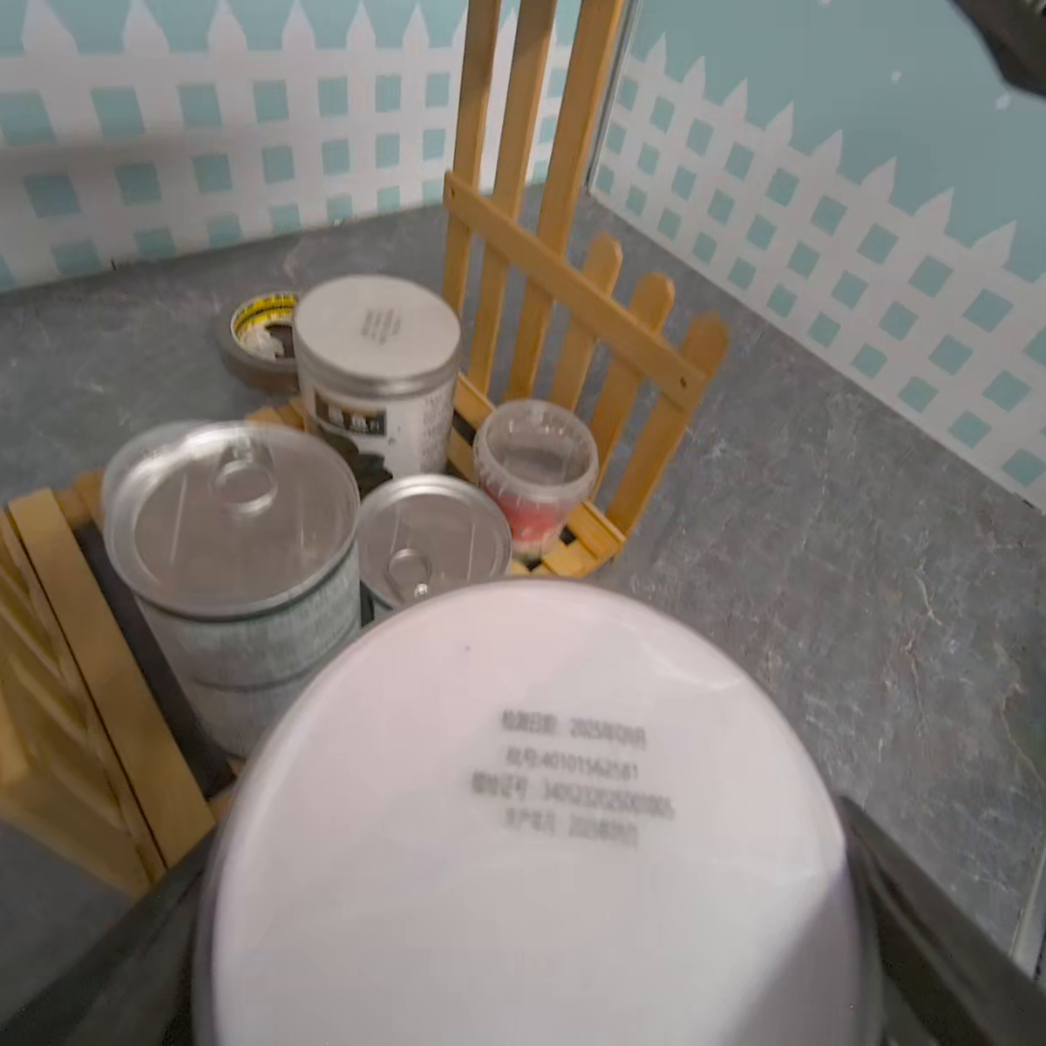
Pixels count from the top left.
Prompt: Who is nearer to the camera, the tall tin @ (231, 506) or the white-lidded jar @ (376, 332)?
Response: the tall tin

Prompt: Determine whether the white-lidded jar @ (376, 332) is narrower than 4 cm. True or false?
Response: false

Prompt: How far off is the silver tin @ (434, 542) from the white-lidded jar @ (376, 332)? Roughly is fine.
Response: 11 cm

